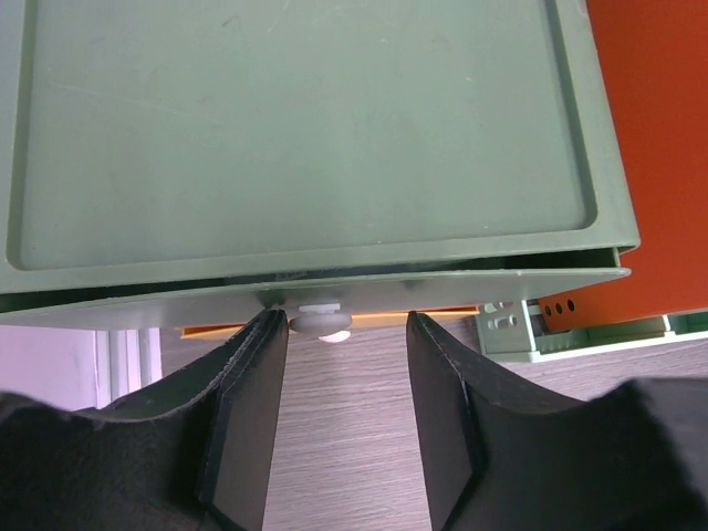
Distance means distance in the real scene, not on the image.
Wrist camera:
Going straight from the spot at x=441, y=24 to the spot at x=410, y=110 covers 0.031 m.
From the camera's viewpoint, the farther of the spot at x=233, y=302 and the spot at x=675, y=241 is the spot at x=675, y=241.
The distance separating the spot at x=233, y=302 and the spot at x=77, y=295 is roughly 0.044 m.
The camera is separated from the spot at x=558, y=257 by 0.131 m.
